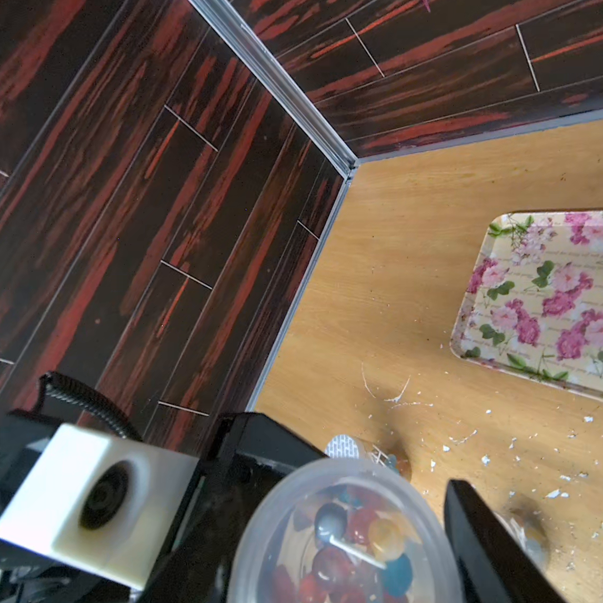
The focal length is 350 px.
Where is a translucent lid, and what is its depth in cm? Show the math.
Position in the image: (345, 553)
Endpoints: (241, 539), (446, 539)
Size in the image = 446 - 241 = 205 px
Real size ≈ 4.9 cm
Distance from the camera = focal length * real size / size in the image = 350 * 4.9 / 205 = 8.4 cm
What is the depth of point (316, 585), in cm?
8.6
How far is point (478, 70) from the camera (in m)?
0.54
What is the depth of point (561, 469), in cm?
37.0
